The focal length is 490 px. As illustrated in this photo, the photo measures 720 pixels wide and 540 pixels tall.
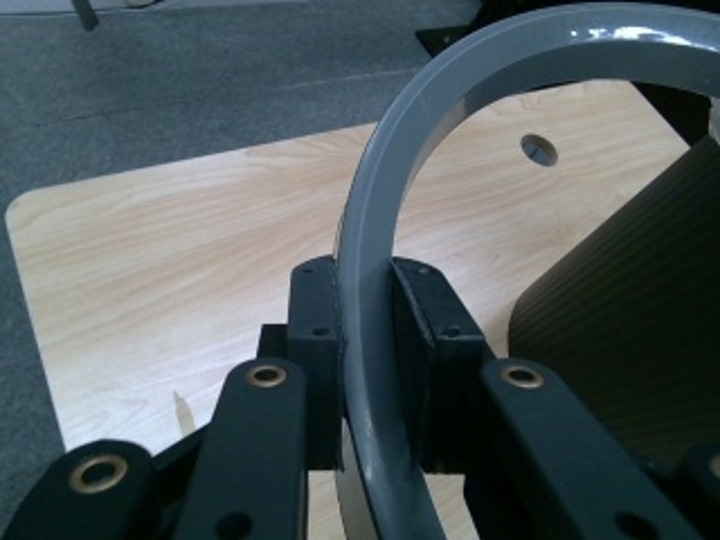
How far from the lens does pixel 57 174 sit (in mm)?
1081

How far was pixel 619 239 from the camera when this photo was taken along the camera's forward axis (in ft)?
1.118

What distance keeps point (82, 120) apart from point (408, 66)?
40.96 inches

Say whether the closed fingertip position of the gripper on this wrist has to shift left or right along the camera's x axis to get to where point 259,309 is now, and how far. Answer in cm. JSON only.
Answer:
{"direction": "left", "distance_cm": 8.2}

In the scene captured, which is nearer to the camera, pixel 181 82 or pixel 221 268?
pixel 221 268

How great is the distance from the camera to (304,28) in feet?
5.255

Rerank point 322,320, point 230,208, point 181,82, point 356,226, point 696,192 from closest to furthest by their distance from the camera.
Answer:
point 322,320
point 356,226
point 696,192
point 230,208
point 181,82

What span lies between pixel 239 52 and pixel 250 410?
1589 millimetres

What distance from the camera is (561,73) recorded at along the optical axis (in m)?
0.158

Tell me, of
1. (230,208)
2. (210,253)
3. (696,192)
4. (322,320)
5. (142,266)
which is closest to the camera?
(322,320)

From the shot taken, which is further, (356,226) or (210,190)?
(210,190)

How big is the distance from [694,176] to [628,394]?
5.58 inches

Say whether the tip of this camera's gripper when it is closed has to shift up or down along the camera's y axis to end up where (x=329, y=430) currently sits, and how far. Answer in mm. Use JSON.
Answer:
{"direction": "down", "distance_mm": 20}

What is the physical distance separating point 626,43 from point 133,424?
13.17 inches

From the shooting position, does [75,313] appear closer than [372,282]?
No

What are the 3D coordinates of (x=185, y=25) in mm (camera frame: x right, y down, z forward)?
(-534, -748, 1441)

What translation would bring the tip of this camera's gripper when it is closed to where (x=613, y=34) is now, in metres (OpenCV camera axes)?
(0.075, -0.077, 0.039)

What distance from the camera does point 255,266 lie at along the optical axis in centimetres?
40.4

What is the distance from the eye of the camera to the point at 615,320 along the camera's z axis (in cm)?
33.3

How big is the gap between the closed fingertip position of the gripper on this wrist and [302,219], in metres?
0.337

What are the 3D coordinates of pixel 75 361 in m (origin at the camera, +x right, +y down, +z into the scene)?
(-0.199, 0.064, 0.323)

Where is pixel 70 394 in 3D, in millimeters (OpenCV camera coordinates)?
(-196, 85, 313)

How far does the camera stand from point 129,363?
335mm

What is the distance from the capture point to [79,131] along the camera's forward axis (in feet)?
3.786

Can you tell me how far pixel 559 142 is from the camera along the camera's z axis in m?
0.614

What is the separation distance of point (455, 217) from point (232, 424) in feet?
1.510

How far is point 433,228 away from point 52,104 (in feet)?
3.785
